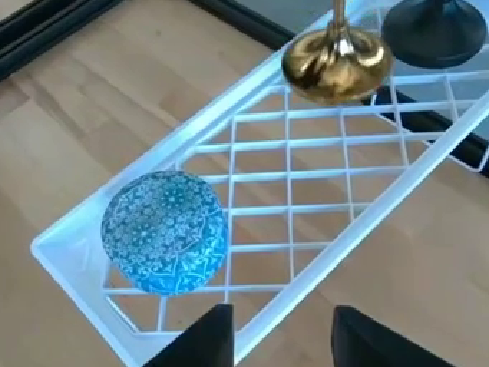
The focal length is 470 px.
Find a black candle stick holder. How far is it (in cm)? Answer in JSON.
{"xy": [433, 25], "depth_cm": 30.5}
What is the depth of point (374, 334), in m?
0.09
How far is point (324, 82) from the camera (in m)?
0.30
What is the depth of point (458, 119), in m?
0.28
